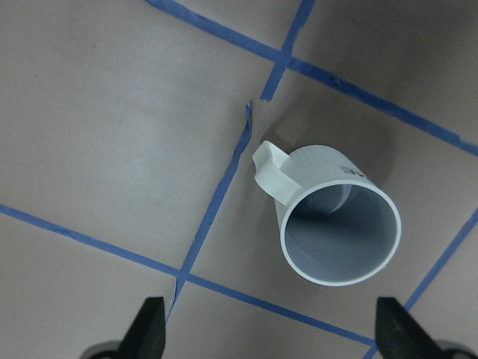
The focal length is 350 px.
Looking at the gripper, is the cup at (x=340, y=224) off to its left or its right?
right
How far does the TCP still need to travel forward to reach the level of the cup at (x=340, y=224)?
15.6 centimetres
